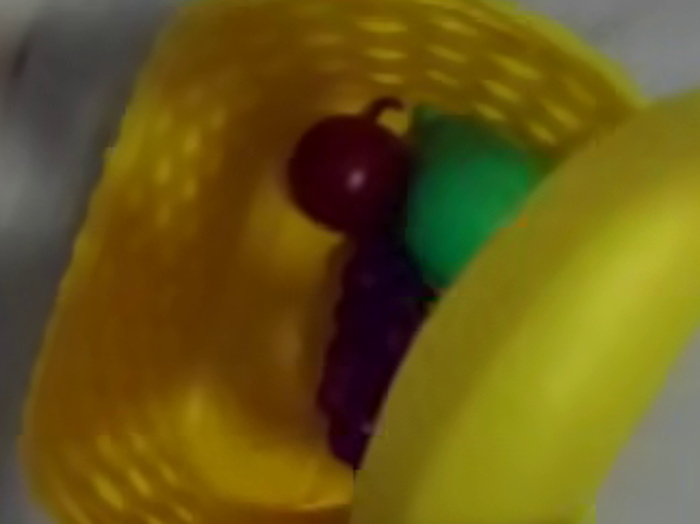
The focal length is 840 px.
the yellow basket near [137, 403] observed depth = 31 cm
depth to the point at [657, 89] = 38 cm
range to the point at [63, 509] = 25 cm
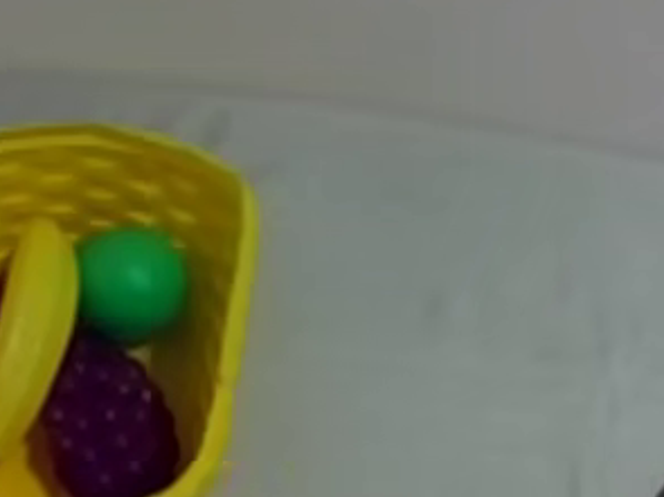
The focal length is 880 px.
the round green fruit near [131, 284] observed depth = 45 cm
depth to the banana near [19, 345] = 41 cm
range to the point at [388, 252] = 57 cm
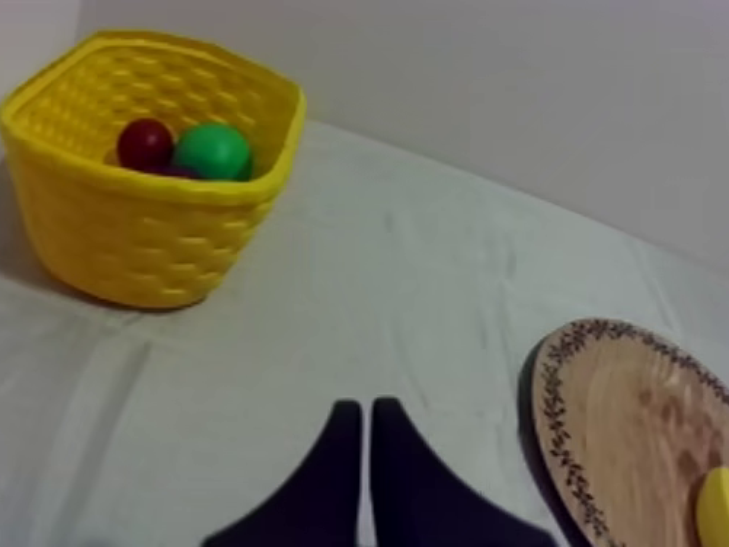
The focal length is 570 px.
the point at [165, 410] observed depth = 30 cm
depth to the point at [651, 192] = 68 cm
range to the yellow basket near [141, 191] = 27 cm
